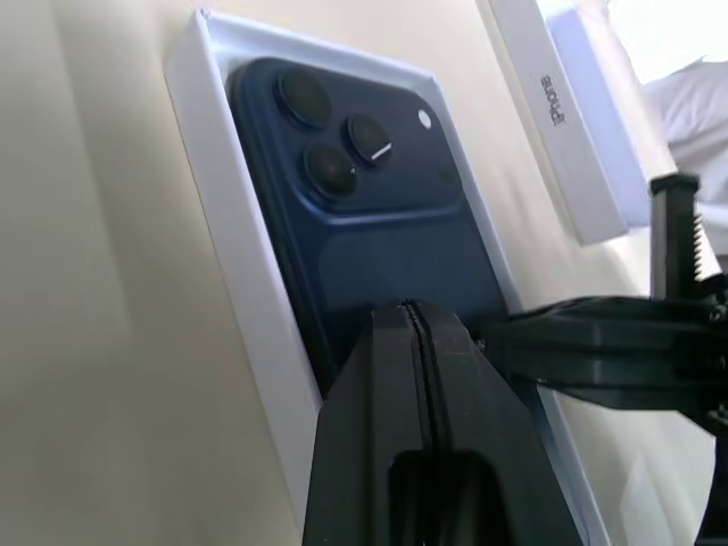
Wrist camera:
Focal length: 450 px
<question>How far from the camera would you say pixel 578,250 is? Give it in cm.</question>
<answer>That's 27.7 cm.</answer>
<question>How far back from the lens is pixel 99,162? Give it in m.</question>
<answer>Pixel 99,162 sits about 0.092 m away.</answer>
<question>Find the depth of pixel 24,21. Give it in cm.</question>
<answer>Depth: 9.0 cm.</answer>
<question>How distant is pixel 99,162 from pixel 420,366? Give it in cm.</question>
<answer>Approximately 7.7 cm.</answer>
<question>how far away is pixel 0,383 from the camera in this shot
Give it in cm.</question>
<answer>Roughly 7.0 cm from the viewpoint.</answer>
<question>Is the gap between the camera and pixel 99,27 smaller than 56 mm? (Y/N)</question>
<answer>N</answer>
